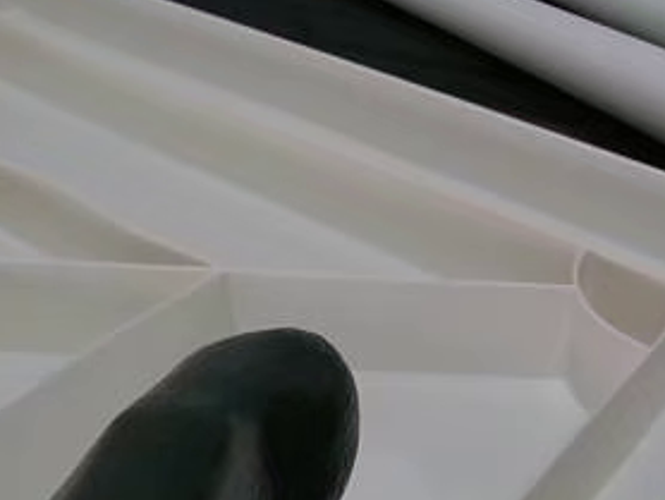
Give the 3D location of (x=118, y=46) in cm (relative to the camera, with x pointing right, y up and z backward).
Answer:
(-7.8, 7.6, -38.4)

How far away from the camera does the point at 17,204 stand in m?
0.30

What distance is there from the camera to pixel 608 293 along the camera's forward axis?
0.774 feet

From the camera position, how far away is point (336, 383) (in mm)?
98

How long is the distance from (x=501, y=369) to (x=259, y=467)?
0.16 m

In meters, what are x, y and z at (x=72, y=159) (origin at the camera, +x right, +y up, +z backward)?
(-0.086, 0.030, -0.350)

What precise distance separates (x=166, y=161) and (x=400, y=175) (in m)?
0.09

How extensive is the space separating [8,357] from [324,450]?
17.4 cm

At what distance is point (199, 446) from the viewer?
0.237 feet

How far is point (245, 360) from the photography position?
0.09 meters

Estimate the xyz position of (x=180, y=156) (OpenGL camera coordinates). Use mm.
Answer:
(-50, 31, -344)

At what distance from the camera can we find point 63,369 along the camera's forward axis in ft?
0.74

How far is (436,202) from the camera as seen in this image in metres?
0.28

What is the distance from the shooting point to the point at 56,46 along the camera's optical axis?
15.51 inches

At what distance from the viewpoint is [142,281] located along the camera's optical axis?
0.25m
